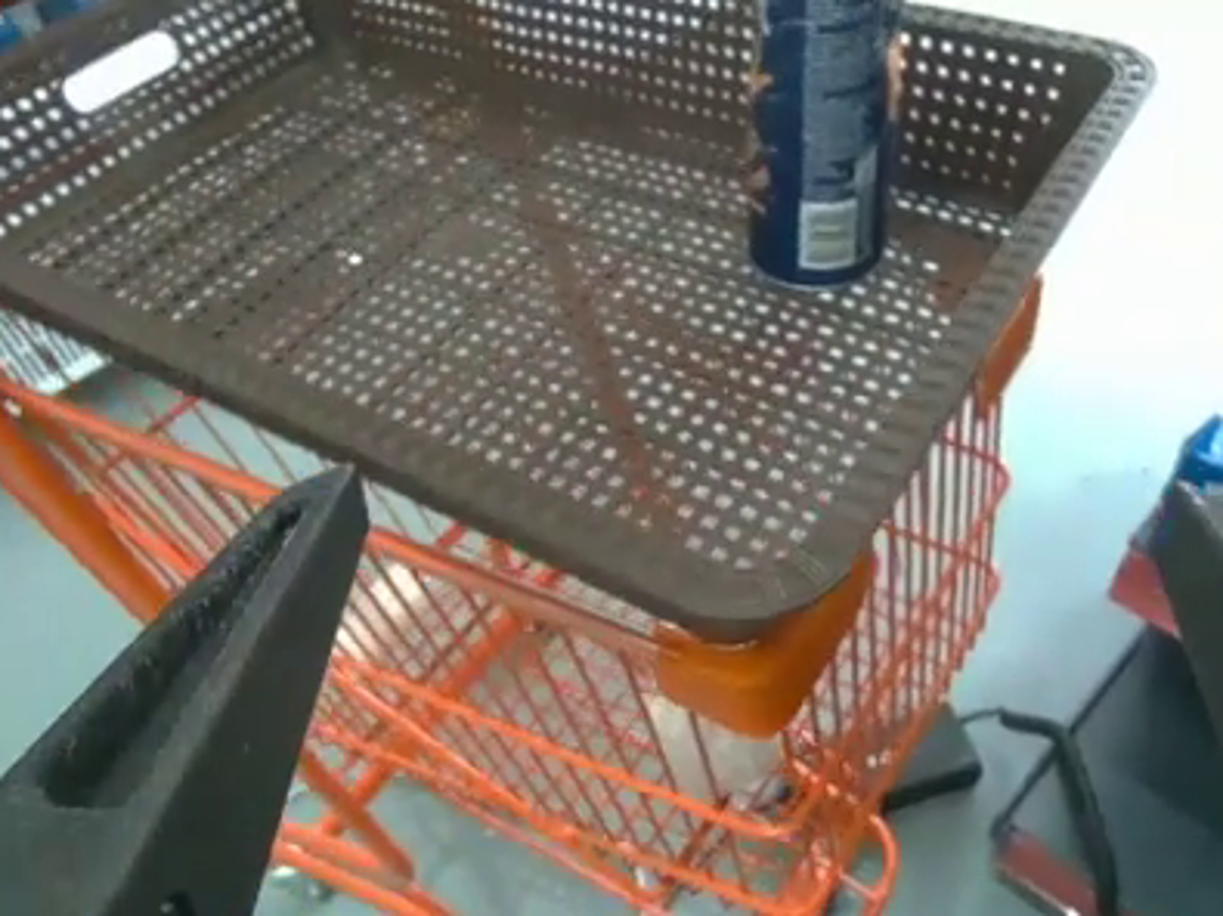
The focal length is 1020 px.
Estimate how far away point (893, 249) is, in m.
0.488
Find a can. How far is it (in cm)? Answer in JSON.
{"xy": [825, 51], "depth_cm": 37.6}
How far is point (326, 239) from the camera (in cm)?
53.3
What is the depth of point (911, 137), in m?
0.510
